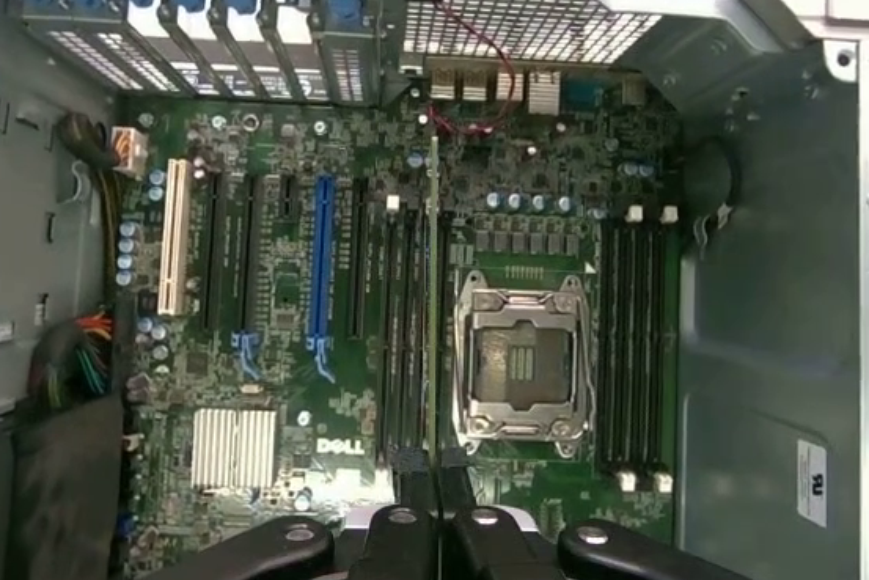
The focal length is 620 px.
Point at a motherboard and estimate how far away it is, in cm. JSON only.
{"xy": [357, 283], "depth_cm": 34.3}
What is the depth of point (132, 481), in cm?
33.8
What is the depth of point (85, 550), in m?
0.284
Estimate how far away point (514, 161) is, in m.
0.359
